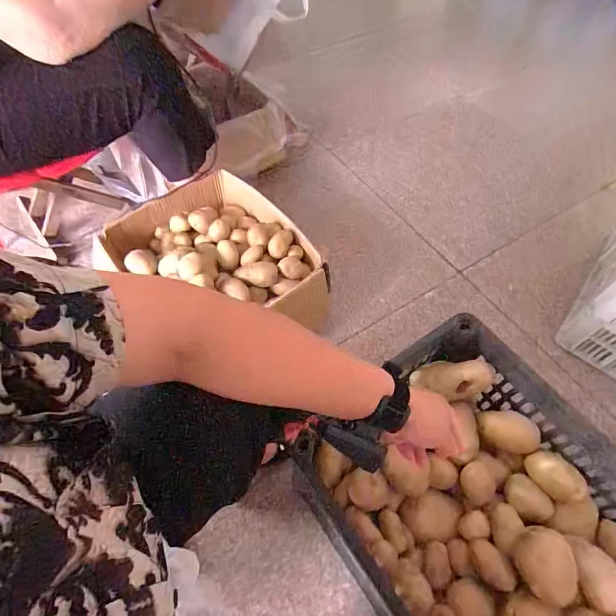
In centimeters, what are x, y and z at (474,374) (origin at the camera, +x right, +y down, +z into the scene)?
(24.4, 9.8, 56.7)

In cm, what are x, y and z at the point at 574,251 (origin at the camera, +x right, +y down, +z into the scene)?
(69.4, -14.6, 100.6)

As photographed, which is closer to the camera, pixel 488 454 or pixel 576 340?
pixel 488 454

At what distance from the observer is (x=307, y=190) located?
3.657 ft

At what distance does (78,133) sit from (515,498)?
988 millimetres

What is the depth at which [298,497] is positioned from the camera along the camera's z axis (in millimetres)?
714

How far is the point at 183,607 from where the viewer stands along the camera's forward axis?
1.160 ft

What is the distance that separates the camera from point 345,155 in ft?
3.97

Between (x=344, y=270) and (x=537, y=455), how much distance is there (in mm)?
604

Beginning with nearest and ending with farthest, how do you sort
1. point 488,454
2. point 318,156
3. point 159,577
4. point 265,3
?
point 159,577 → point 488,454 → point 265,3 → point 318,156

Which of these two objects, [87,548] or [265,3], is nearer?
[87,548]

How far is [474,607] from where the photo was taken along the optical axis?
1.560 feet

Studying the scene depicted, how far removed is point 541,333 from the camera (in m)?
0.87

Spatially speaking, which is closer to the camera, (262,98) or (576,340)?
(576,340)

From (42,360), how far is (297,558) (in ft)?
2.08

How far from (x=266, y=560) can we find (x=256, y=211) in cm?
72.3

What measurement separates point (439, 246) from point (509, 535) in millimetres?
713

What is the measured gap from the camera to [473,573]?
0.49 m

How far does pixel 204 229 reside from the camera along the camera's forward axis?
84.8cm

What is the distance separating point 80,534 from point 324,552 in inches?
22.75

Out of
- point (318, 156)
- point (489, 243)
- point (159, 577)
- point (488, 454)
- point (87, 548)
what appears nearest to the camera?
point (87, 548)

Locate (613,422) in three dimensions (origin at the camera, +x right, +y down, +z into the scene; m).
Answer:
(0.611, 0.228, 0.774)

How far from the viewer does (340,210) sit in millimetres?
1115
